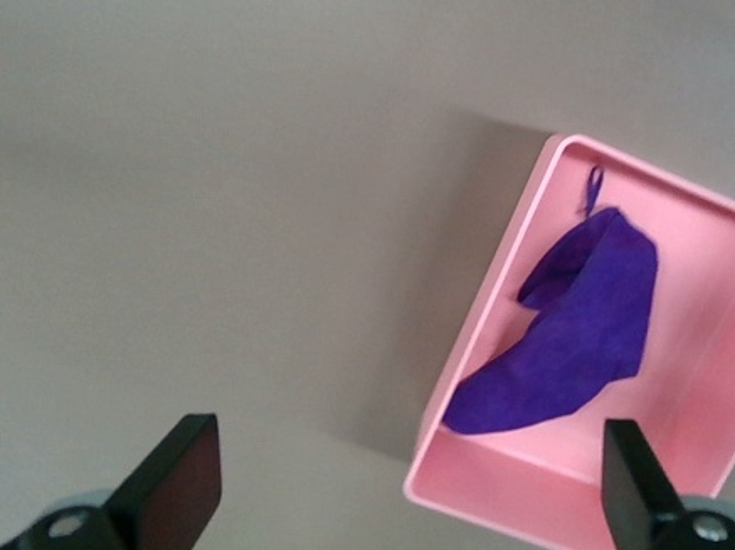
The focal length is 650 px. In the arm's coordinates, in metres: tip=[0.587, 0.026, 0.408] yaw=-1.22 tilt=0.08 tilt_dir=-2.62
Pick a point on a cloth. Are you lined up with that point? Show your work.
Cloth: at (586, 328)
Where the gripper would land: (438, 174)
Error right in the image ≈ 0.125 m
Error up in the image ≈ -0.130 m
Image right, in the arm's axes = (cos(yaw), sin(yaw)) = (cos(-1.22), sin(-1.22)) = (0.344, -0.939)
Image up, in the arm's axes = (-sin(yaw), cos(yaw)) = (0.939, 0.344)
Move = error right × image right + error up × image up = 0.125 × (0.344, -0.939) + (-0.130) × (0.939, 0.344) = (-0.079, -0.162) m
Target = tip + move = (0.587, 0.026) + (-0.079, -0.162) = (0.508, -0.136) m
Length of the move = √((-0.079)² + (-0.162)²) = 0.180 m
Lined up (within 0.02 m)? 0.180 ≥ 0.02, so no
